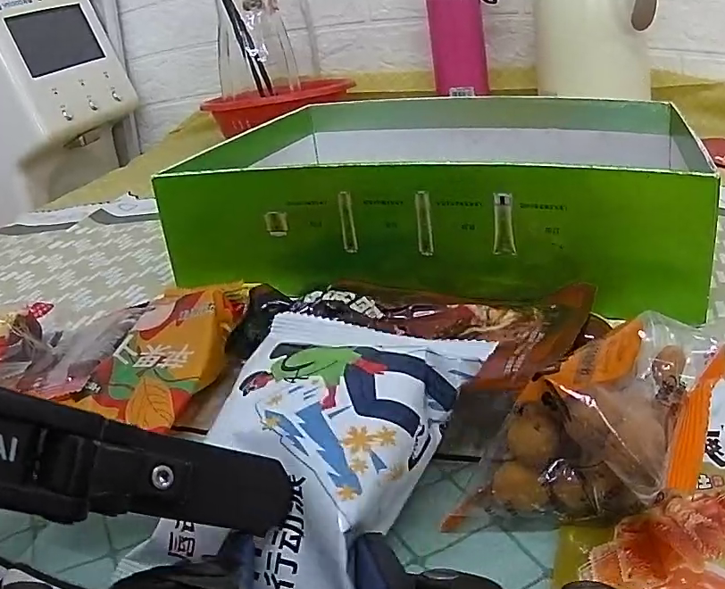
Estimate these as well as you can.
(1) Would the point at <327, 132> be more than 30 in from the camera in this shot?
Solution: No
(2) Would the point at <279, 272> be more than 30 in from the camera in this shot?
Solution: No
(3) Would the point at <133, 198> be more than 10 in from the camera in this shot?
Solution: Yes
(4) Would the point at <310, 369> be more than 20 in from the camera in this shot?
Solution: No
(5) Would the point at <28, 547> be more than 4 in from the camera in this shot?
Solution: Yes
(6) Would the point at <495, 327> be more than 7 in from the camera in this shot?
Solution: Yes
